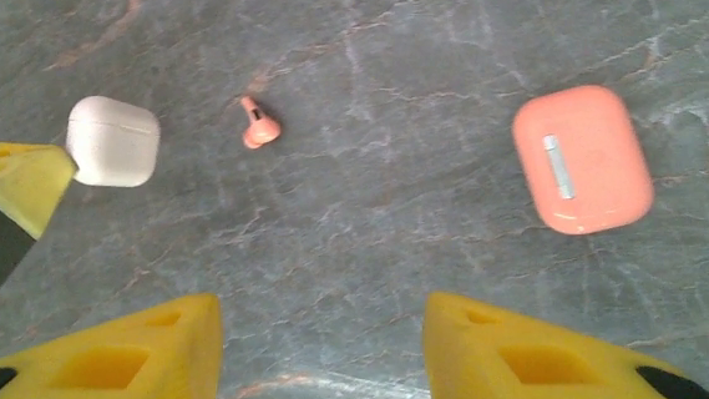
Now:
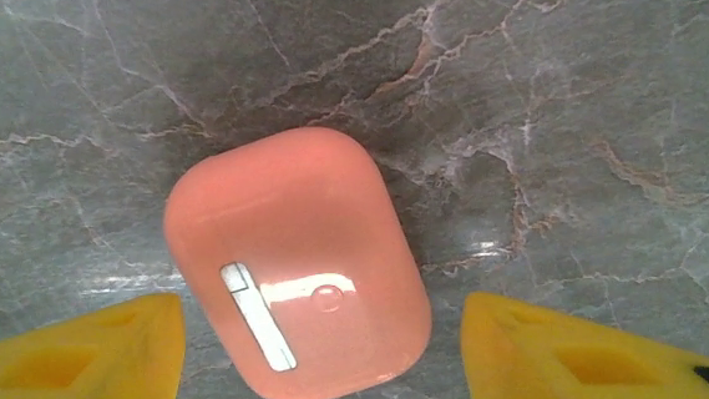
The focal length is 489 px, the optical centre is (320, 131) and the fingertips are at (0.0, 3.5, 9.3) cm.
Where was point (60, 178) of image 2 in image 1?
[454, 114]
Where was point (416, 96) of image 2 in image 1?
[646, 80]
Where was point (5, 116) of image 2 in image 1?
[437, 83]
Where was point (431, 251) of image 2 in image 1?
[655, 169]
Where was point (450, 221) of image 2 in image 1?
[666, 151]
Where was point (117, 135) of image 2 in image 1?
[488, 94]
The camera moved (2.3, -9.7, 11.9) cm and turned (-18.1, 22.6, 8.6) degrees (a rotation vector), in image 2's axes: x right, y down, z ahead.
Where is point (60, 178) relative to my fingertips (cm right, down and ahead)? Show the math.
Same point in image 1: (454, 114)
Lens distortion: small
Corrected for the turn = (454, 114) rotated by (18.1, -22.6, -8.6) degrees = (242, -53)
Parallax in y = -53 - 178 = -231 px
Pixels from centre = -53 - 131 = -184 px
Depth = (focal length · move down - pixels from centre · move ahead) / parallax = (489 · (-9.7) - (-184) · 11.9) / (-231) = (-4743.3 - (-2189.6)) / (-231) = -2553.7 / (-231) = 11.1 cm
Right of the camera = (x - centre x) · depth / focal length = (60 - 320) · 11.1 / 489 = -5.9 cm
Down from the camera = (y - centre y) · depth / focal length = (178 - 131) · 11.1 / 489 = 1.1 cm
Offset = (right, down, depth) - fingertips = (-5.9, 1.1, 11.1) - (0.0, 3.5, 9.3) = (-5.9, -2.4, 1.8) cm
Is that point where the fingertips would close? no
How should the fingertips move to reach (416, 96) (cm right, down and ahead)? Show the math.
Same point in image 1: (646, 80)
Lens distortion: small
Corrected for the turn = (646, 80) rotated by (18.1, -22.6, -8.6) degrees = (411, -99)
Parallax in y = -99 - 96 = -195 px
Pixels from centre = -99 - 131 = -230 px
Depth = (focal length · move down - pixels from centre · move ahead) / parallax = (489 · (-9.7) - (-230) · 11.9) / (-195) = (-4743.3 - (-2737)) / (-195) = -2006.3 / (-195) = 10.3 cm
Right of the camera = (x - centre x) · depth / focal length = (416 - 320) · 10.3 / 489 = 2.0 cm
Down from the camera = (y - centre y) · depth / focal length = (96 - 131) · 10.3 / 489 = -0.7 cm
Offset = (right, down, depth) - fingertips = (2.0, -0.7, 10.3) - (0.0, 3.5, 9.3) = (2.0, -4.2, 1.0) cm
Is that point where the fingertips would close? no
